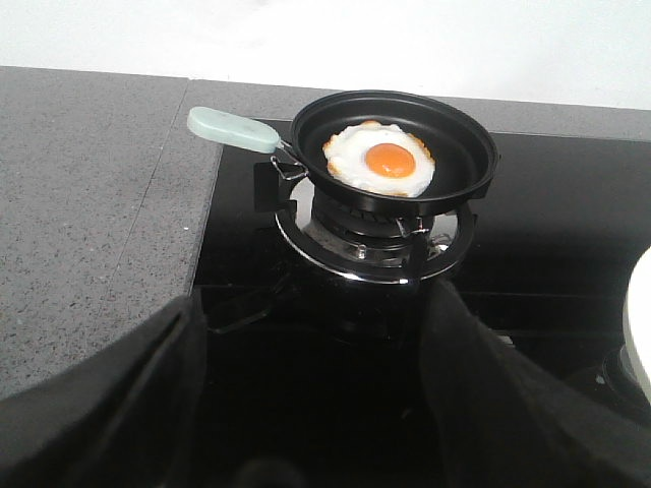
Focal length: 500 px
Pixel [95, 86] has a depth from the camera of 61.2 centimetres.
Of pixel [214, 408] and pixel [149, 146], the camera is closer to pixel [214, 408].
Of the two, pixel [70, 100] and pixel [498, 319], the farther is pixel [70, 100].
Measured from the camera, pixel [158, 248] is 40.7 centimetres away.
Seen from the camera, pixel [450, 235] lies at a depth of 43.6 centimetres.
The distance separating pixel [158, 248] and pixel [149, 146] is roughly 16.0 centimetres.
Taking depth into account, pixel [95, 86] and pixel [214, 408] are 46.7 centimetres apart.
